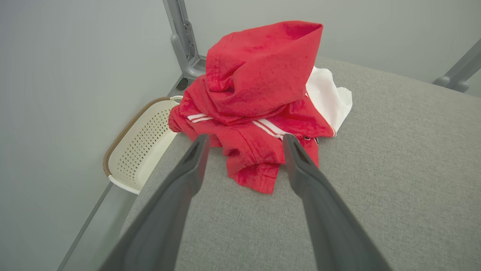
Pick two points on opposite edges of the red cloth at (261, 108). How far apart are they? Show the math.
Physical size ≈ 20.4 cm
Edges: (226, 165), (315, 23)
Apparent size = √((315 - 226)² + (165 - 23)²) = 168 px
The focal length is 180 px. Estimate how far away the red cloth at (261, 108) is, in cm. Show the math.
Depth = focal length × physical size / apparent size = 180 × 20.4 / 168 = 21.9 cm
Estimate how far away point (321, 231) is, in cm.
6.3
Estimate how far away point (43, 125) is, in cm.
33.9
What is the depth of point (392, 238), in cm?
20.3
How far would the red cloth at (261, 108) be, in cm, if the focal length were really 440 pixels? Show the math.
Depth = focal length × physical size / apparent size = 440 × 20.4 / 168 = 53.4 cm
